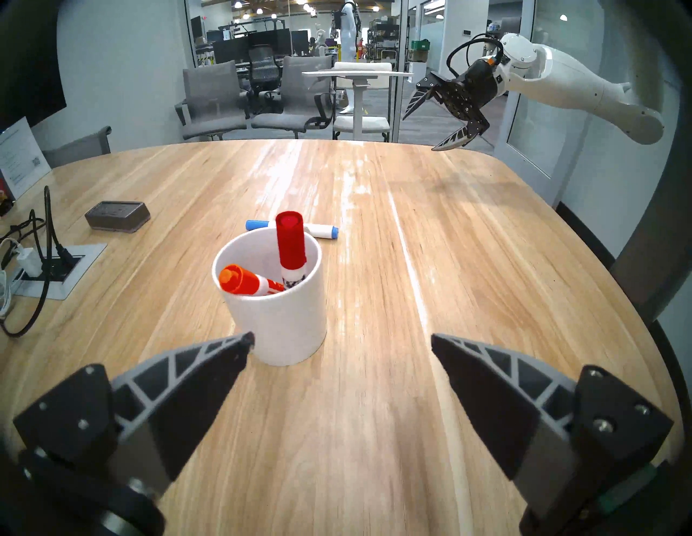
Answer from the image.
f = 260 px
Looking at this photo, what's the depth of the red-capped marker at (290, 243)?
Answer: Depth: 0.164 m.
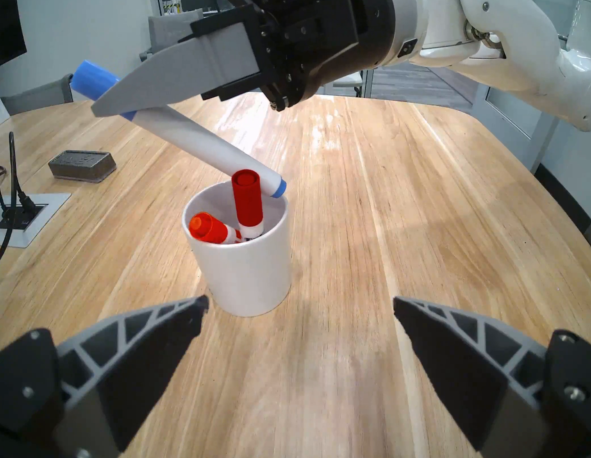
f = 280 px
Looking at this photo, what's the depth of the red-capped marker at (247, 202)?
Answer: Depth: 0.171 m.
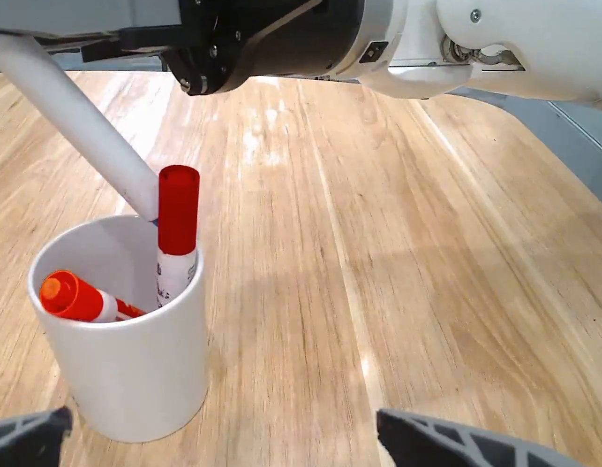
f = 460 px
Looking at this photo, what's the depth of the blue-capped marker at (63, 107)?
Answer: Depth: 0.159 m.
